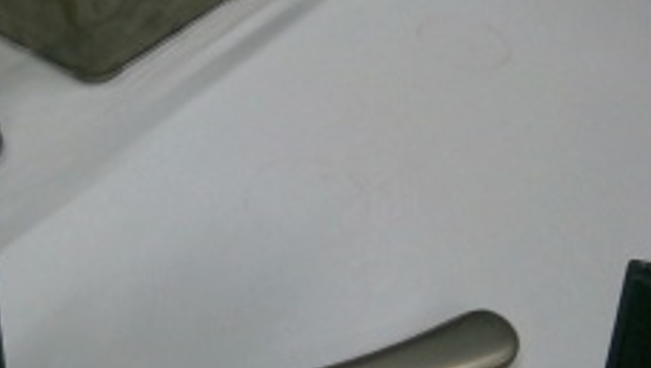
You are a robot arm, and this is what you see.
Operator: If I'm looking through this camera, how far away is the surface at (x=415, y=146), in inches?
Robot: 8.9 in
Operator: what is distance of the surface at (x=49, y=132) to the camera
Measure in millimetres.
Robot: 204 mm
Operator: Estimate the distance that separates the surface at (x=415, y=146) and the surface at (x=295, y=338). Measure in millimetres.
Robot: 92 mm
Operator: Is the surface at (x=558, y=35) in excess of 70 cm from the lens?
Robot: no
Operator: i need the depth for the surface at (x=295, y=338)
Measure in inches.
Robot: 6.4 in
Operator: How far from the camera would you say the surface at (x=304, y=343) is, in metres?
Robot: 0.162 m
